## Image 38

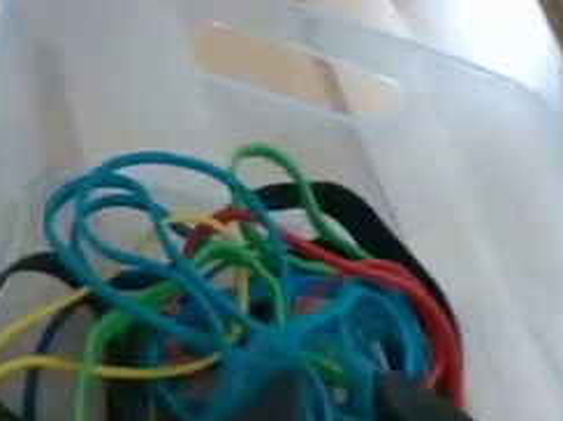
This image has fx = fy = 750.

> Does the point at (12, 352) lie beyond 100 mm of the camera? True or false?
True.
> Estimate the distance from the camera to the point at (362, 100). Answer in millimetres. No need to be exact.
276
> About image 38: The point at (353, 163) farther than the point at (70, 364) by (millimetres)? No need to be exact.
107
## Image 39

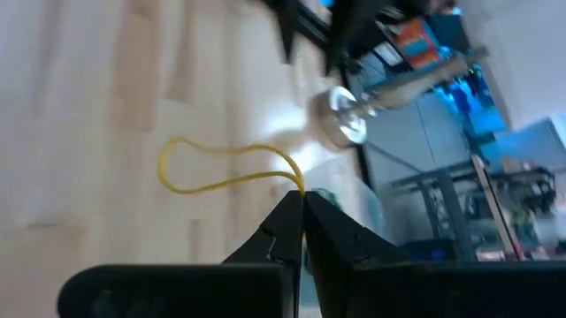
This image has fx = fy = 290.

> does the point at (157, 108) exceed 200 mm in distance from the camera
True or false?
True.
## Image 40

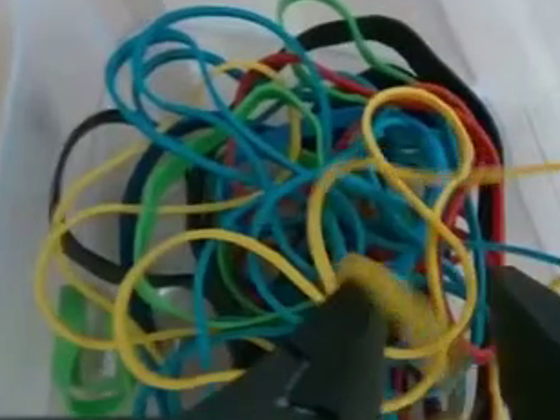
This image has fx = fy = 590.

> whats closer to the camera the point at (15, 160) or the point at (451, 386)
point at (451, 386)
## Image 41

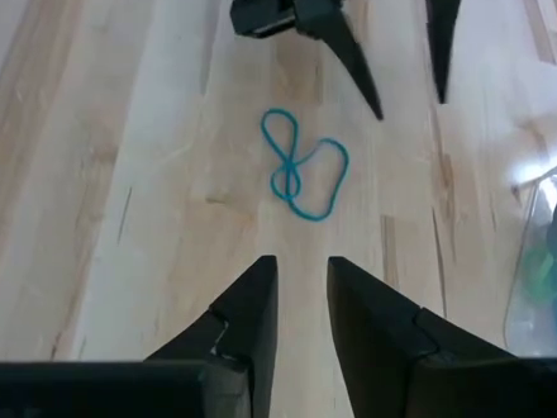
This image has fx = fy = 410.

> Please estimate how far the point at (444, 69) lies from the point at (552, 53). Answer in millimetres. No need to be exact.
284
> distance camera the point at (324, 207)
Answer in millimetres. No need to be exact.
278
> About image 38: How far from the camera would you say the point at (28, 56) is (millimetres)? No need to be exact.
238
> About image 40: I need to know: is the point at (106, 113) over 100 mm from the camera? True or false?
True.
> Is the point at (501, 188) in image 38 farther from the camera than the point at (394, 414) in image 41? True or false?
True.
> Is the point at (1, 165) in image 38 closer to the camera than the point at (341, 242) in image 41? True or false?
True.
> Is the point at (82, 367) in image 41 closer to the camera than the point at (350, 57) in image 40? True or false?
True.
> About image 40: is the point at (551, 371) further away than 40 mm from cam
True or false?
True.
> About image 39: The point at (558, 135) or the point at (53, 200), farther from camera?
point at (558, 135)
